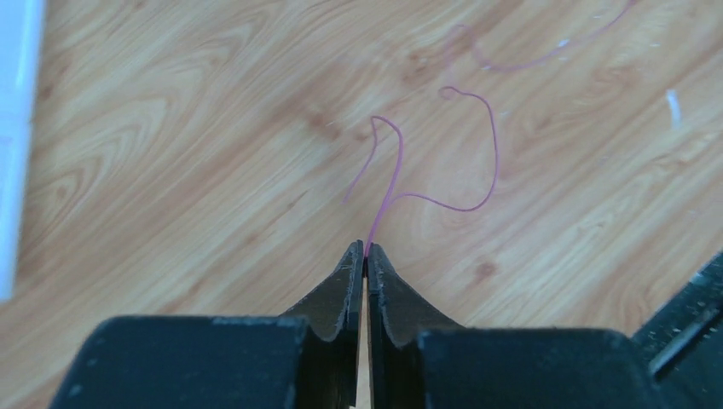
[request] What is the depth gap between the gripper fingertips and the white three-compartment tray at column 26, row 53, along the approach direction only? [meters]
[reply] 0.156 meters
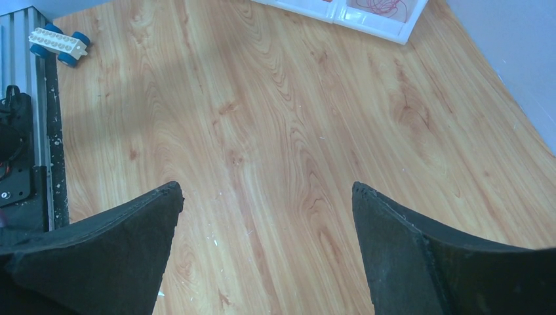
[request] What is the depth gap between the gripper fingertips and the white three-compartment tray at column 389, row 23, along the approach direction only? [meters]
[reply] 0.356 meters
